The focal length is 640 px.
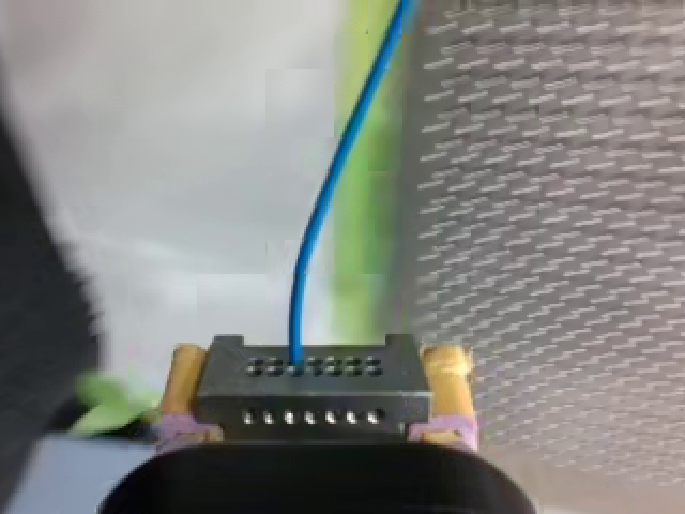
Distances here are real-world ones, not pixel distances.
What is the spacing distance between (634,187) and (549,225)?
55 millimetres

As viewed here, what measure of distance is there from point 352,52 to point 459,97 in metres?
0.071

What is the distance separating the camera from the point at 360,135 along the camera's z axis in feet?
1.420

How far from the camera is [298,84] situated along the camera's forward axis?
42.8cm

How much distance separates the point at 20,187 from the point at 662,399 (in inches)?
21.86

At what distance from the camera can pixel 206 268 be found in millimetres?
560

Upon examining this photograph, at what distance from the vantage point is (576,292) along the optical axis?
454 millimetres

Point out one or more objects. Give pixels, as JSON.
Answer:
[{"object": "blue cable", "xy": [320, 213]}, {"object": "black connector", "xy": [315, 390]}]

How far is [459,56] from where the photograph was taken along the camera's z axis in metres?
0.386

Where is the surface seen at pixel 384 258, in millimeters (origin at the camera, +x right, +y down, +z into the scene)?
(31, 1, 485)

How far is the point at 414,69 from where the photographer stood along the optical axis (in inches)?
15.65

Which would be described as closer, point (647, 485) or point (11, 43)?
point (11, 43)

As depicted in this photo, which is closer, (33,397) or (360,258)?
(360,258)

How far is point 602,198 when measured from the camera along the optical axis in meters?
0.410

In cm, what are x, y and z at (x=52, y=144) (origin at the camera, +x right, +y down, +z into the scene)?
(-24.5, -9.5, 53.9)

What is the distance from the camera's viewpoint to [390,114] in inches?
16.47

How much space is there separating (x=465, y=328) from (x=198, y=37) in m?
0.287

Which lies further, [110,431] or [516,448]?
[110,431]
